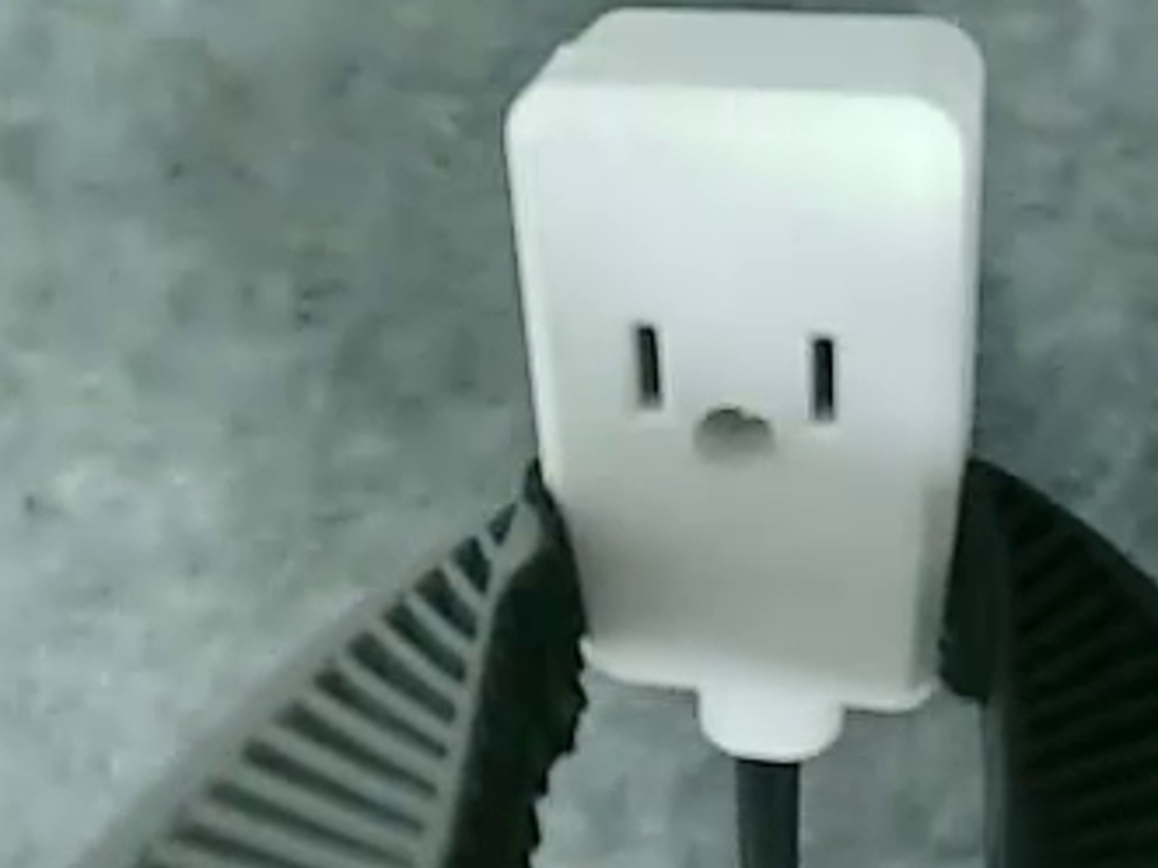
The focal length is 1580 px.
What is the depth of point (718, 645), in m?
0.11
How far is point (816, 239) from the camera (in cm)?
9.7
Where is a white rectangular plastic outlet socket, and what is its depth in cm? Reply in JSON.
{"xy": [739, 183], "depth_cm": 9.7}
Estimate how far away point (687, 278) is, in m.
0.10
